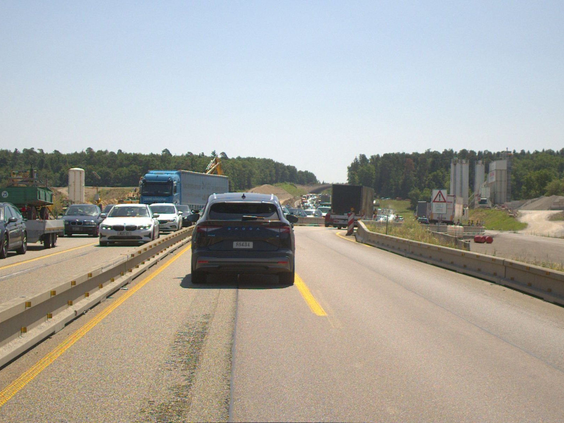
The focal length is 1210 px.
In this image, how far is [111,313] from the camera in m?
15.8

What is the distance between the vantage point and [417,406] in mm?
9115

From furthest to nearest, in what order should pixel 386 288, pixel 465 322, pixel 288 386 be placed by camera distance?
pixel 386 288
pixel 465 322
pixel 288 386

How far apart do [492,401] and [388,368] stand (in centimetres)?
182

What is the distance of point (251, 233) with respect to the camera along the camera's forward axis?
19.9 metres

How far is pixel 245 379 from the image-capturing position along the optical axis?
10219 mm

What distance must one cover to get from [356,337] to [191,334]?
6.04ft

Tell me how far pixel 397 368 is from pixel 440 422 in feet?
8.73

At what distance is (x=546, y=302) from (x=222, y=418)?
40.0 ft

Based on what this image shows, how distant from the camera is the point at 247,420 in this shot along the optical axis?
27.1ft

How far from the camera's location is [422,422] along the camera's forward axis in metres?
8.37

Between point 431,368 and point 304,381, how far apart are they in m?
1.57

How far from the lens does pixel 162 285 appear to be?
20957mm

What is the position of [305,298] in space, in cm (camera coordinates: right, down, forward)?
(35, 132, 1847)

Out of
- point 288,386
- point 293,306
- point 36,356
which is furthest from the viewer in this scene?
point 293,306

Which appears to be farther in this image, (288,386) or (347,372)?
(347,372)

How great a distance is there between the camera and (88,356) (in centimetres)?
1159

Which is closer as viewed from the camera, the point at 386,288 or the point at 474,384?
the point at 474,384

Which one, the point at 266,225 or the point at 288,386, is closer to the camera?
the point at 288,386

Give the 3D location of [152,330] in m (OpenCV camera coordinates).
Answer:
(-1.48, 1.35, 13.79)

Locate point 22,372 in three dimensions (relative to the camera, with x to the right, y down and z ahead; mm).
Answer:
(-2254, 1392, 10457)

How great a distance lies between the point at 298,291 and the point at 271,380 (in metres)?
9.59

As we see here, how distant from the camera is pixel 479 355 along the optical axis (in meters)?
12.1
